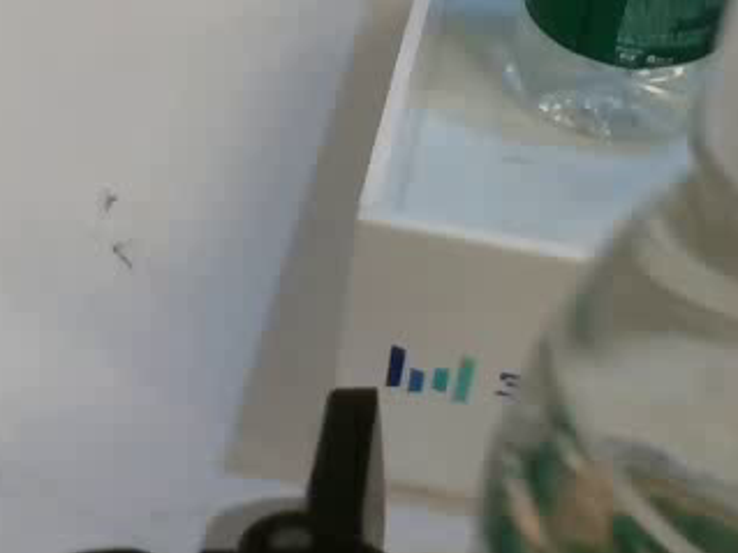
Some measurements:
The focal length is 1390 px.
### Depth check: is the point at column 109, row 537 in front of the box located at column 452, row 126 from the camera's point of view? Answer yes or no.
Yes.

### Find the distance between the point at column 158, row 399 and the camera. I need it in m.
0.327

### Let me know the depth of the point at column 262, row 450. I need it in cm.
32.0

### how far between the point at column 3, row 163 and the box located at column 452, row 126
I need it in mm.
124

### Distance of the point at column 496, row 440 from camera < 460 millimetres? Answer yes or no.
Yes.

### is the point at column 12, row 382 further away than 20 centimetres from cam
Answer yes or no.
Yes.

